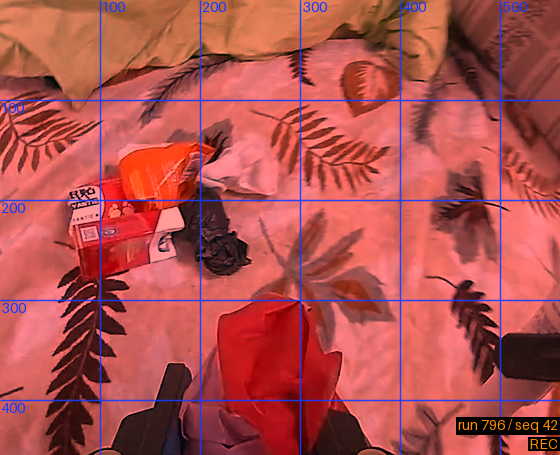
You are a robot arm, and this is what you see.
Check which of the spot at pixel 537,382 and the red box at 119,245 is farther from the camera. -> red box at 119,245
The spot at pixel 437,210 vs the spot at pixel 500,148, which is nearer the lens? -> spot at pixel 437,210
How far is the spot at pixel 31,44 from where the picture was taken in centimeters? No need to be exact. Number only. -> 40
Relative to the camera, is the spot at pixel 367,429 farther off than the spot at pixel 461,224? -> no
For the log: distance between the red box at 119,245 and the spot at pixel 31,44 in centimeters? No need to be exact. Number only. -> 27
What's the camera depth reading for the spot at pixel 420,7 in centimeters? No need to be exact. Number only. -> 65
